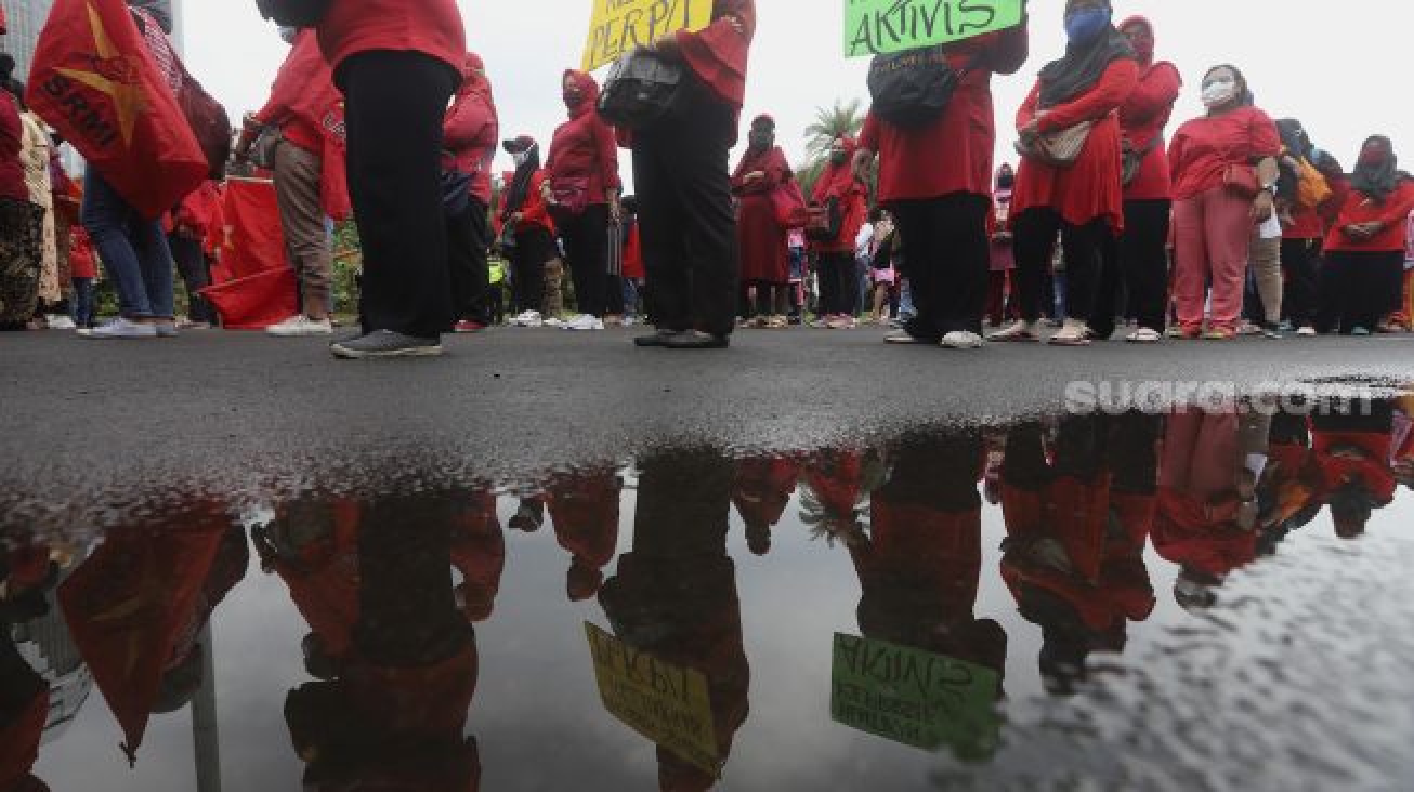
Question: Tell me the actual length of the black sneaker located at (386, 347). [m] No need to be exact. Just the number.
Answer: 0.3

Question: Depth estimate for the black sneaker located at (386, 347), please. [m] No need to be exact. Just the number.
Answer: 3.1

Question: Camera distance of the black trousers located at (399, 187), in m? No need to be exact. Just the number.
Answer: 3.0

